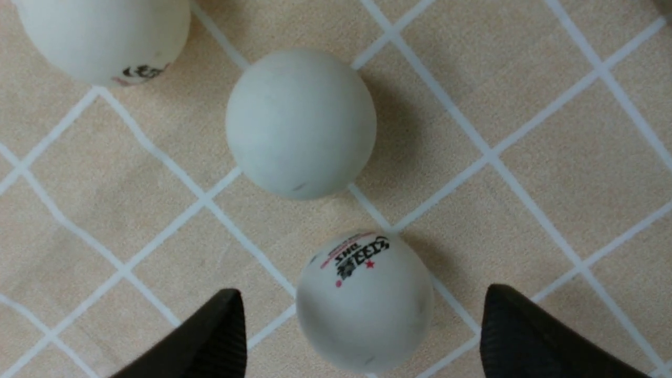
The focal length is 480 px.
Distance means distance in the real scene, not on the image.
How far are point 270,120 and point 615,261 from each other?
12.0cm

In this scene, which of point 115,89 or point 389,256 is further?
point 115,89

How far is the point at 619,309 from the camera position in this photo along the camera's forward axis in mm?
159

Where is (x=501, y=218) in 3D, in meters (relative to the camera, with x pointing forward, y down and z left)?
(0.153, 0.007, -0.050)

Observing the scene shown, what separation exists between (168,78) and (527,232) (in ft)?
0.402

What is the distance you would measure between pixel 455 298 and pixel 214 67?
0.352 feet

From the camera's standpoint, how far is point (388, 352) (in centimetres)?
12.4

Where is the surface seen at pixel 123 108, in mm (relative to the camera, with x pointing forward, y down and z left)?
(149, -28, 70)

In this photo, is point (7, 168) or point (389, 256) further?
point (7, 168)

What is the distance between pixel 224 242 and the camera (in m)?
0.159

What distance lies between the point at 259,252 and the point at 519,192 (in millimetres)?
86

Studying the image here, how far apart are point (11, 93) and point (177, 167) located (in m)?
0.056

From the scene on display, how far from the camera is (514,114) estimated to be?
0.473 ft

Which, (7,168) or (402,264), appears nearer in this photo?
(402,264)

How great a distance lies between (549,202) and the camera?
151 mm

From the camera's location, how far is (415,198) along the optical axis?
15.2 centimetres

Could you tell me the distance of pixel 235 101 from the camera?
117 mm

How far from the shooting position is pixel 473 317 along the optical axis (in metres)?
0.162

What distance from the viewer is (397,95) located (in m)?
0.145

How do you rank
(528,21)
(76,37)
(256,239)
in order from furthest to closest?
(256,239) > (528,21) > (76,37)

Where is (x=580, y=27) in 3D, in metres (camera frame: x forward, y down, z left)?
(0.137, -0.049, -0.067)

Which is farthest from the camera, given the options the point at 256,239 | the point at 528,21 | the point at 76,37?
the point at 256,239

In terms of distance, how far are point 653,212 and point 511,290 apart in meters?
0.072
